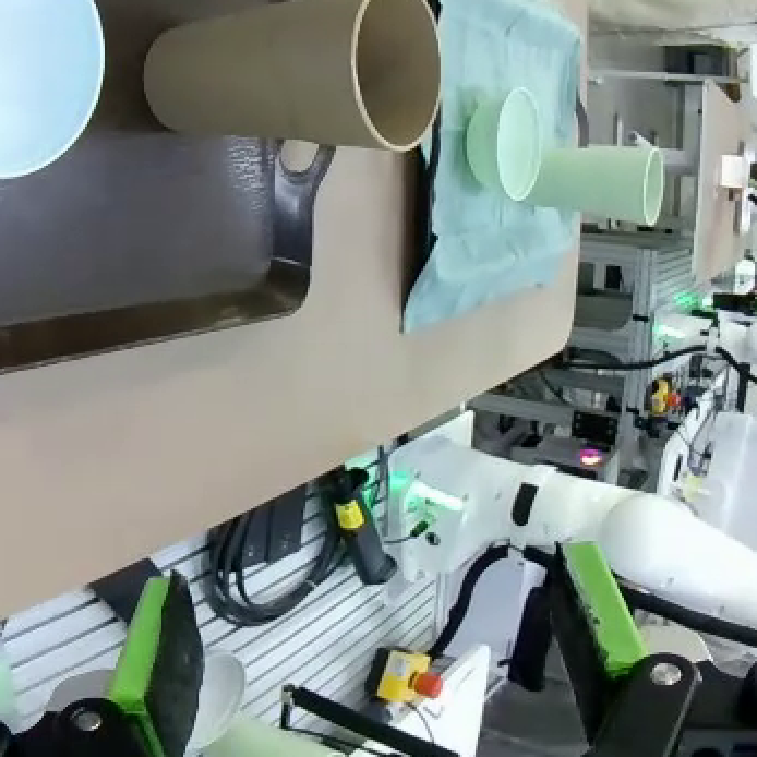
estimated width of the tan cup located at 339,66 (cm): 7
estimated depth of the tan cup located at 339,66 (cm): 37
